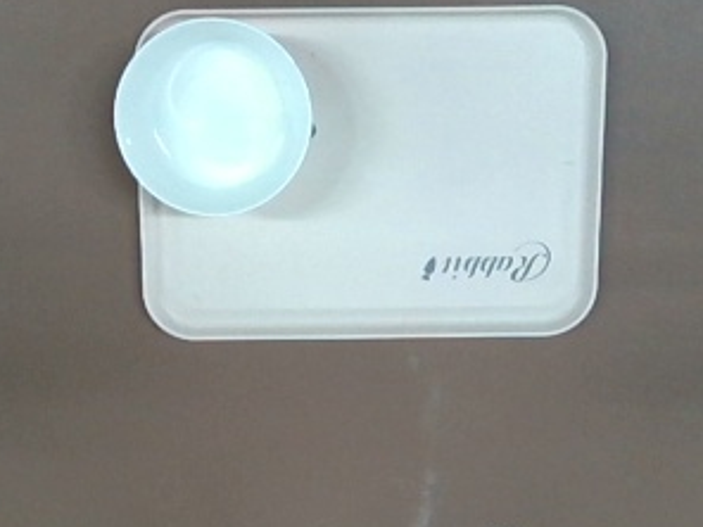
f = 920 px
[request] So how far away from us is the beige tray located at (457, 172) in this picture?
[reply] ~61.8 cm
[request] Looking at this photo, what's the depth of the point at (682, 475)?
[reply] ~68.1 cm
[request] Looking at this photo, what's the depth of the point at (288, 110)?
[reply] ~56.8 cm
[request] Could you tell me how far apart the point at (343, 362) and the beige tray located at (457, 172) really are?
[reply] ~15.1 cm
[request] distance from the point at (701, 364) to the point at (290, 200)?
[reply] ~30.8 cm
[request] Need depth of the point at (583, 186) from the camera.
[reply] ~62.7 cm
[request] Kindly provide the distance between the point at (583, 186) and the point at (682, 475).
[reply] ~22.3 cm
